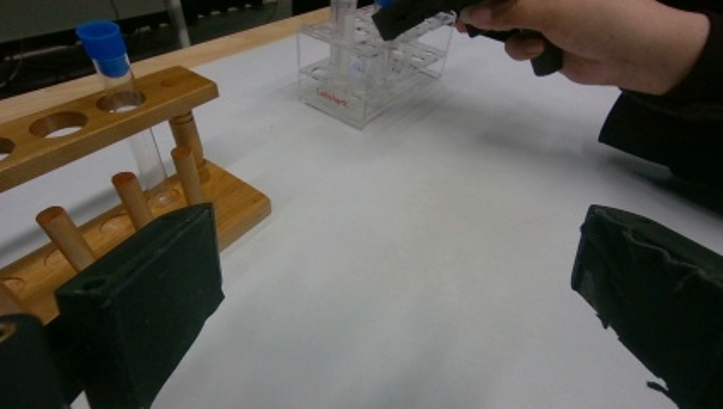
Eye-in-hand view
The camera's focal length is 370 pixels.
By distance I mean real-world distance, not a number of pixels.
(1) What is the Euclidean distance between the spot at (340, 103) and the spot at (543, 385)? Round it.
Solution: 11 inches
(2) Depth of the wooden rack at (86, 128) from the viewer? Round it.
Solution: 7 inches
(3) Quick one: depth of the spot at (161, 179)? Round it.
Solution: 9 inches
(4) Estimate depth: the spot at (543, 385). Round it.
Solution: 7 inches
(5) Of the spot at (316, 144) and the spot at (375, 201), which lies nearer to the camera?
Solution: the spot at (375, 201)
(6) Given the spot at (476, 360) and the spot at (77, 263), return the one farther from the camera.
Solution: the spot at (476, 360)
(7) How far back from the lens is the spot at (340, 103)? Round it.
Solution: 14 inches
